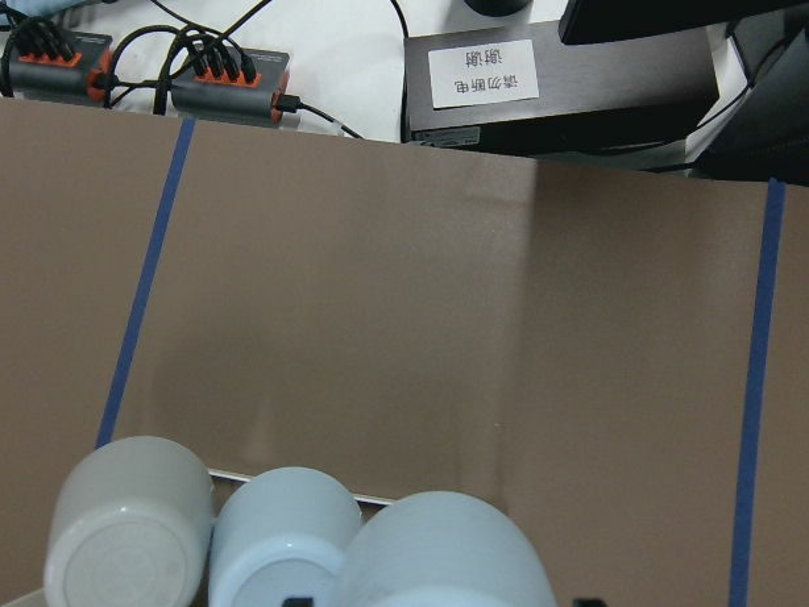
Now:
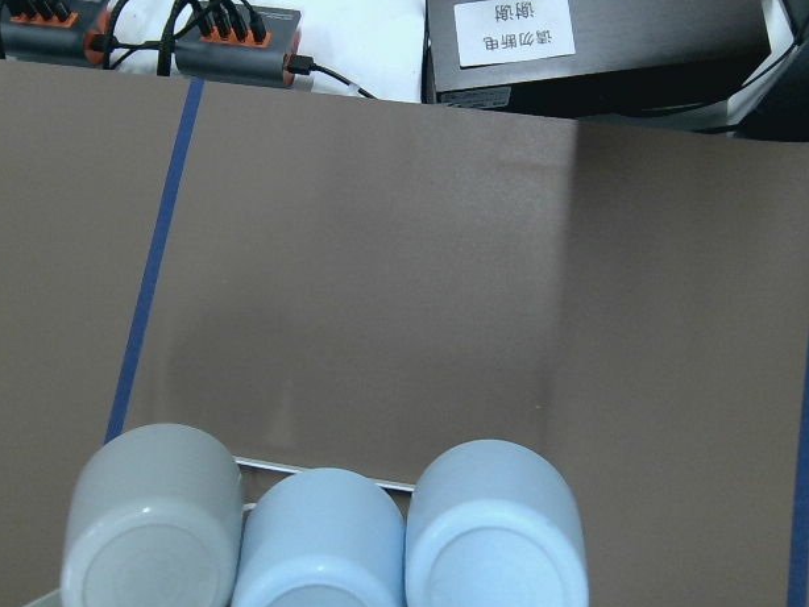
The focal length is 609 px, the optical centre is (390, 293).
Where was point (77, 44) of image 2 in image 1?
[80, 82]
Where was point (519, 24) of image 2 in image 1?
[488, 69]
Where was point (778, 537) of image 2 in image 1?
[720, 550]
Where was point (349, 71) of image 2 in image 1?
[334, 110]
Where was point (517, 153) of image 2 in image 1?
[481, 189]
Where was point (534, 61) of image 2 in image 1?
[501, 103]
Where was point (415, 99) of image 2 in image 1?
[394, 136]
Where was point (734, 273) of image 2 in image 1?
[680, 301]
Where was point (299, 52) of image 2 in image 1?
[287, 91]
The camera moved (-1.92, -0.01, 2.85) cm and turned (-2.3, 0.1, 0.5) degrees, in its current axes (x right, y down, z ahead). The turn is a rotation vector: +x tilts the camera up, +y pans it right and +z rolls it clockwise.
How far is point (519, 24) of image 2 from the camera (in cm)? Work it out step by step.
Same point in image 1: (488, 69)
Lens distortion: small
Corrected for the turn = (488, 69) rotated by (2.3, -0.1, -0.5) degrees = (486, 40)
Parallax in x = 486 - 519 = -33 px
Pixels from centre = 486 - 390 = 96 px
Depth = (focal length × move right - pixels from centre × move ahead) / parallax = (609 × (-1.92) - 96 × 2.85) / (-33) = (-1169.28 - 273.6) / (-33) = -1442.88 / (-33) = 43.7 cm
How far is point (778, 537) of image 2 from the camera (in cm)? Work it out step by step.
Same point in image 1: (720, 550)
Lens distortion: small
Corrected for the turn = (720, 550) rotated by (2.3, -0.1, -0.5) degrees = (716, 519)
Parallax in x = 716 - 778 = -62 px
Pixels from centre = 716 - 390 = 326 px
Depth = (focal length × move right - pixels from centre × move ahead) / parallax = (609 × (-1.92) - 326 × 2.85) / (-62) = (-1169.28 - 929.1) / (-62) = -2098.38 / (-62) = 33.8 cm
